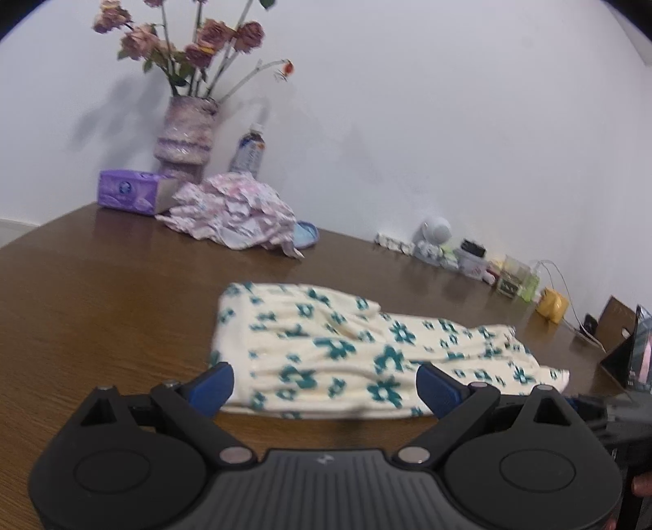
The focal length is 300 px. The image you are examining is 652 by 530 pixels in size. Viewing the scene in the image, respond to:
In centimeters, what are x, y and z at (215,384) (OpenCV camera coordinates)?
(-4.4, 3.6, 11.2)

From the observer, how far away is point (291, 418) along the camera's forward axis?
184 millimetres

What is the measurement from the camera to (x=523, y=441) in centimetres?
5.6

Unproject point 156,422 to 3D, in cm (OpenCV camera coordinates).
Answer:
(-5.1, 3.8, 7.5)

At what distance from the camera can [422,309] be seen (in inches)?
17.70

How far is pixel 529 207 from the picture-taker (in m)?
0.852

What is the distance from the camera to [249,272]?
37.7 cm

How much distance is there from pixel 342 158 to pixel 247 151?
0.809ft

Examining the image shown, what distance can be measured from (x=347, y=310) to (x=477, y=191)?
76.2 centimetres

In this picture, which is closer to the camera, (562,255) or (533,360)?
(533,360)

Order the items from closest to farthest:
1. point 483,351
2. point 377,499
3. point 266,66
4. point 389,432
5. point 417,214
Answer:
point 377,499, point 389,432, point 483,351, point 266,66, point 417,214

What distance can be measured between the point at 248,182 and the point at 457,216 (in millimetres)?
622

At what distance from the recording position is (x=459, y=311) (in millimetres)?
497

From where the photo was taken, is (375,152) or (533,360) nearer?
(533,360)

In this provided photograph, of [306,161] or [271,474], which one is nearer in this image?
[271,474]

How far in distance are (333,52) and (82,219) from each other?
681 mm

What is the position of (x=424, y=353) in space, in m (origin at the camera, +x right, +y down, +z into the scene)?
(0.103, 0.061, 0.298)

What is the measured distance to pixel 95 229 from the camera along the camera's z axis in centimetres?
34.9

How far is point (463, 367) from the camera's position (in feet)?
0.950

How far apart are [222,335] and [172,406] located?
5.04 inches

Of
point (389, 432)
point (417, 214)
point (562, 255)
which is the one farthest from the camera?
point (562, 255)

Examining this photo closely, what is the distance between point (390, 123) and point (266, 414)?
76.3 cm

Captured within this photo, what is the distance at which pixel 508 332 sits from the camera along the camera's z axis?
0.380 meters
